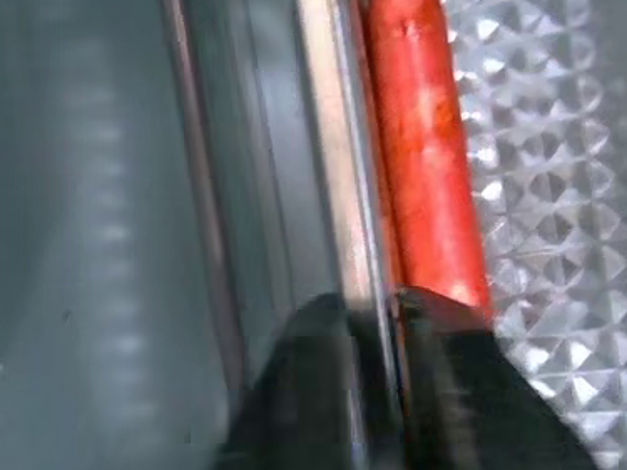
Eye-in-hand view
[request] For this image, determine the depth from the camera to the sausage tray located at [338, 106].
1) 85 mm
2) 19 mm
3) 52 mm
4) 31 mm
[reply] 1
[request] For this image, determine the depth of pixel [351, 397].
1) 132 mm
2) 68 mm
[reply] 2
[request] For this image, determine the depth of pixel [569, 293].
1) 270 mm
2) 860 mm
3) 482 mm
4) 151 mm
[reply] 1
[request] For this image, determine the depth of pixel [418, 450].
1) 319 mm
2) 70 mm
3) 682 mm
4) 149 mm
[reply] 2
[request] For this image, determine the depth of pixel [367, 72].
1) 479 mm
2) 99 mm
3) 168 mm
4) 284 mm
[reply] 2
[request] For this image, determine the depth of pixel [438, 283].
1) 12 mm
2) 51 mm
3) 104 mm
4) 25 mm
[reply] 3
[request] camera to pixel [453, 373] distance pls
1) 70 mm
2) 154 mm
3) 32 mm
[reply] 1
